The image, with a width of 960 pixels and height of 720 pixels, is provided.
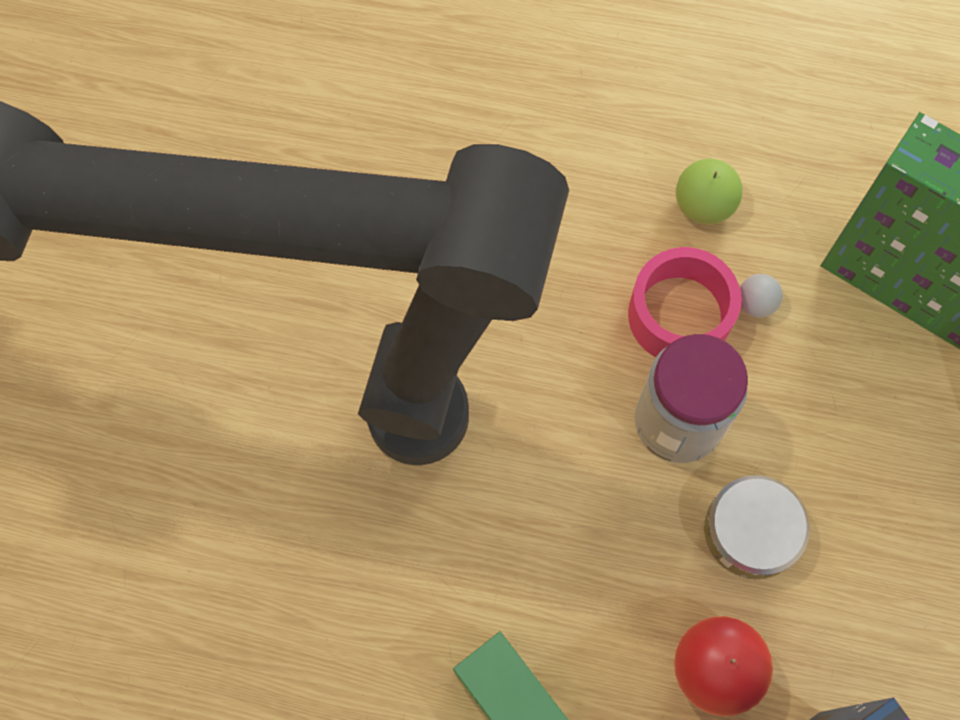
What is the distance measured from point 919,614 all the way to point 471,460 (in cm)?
40.5

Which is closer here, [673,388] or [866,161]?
[673,388]

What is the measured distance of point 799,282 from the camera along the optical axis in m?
1.13

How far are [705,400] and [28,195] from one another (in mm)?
525

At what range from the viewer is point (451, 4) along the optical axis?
123.1cm

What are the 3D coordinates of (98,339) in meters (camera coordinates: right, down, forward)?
(-0.352, -0.019, 1.116)

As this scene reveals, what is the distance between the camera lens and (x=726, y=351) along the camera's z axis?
3.184 feet

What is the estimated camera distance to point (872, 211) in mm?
1006

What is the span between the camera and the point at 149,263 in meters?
1.14

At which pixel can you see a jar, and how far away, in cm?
(691, 398), 95.8 cm

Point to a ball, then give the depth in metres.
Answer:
[761, 295], 1.083 metres

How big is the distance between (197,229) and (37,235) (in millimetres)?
532

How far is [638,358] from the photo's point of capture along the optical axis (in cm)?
110.5

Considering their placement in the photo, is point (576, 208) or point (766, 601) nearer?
point (766, 601)

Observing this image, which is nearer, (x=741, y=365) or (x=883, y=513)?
(x=741, y=365)

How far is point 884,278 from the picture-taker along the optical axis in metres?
1.08

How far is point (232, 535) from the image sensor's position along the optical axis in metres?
1.05

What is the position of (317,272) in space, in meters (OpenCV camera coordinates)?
(-0.153, -0.082, 1.136)

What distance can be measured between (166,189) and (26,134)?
10.4cm
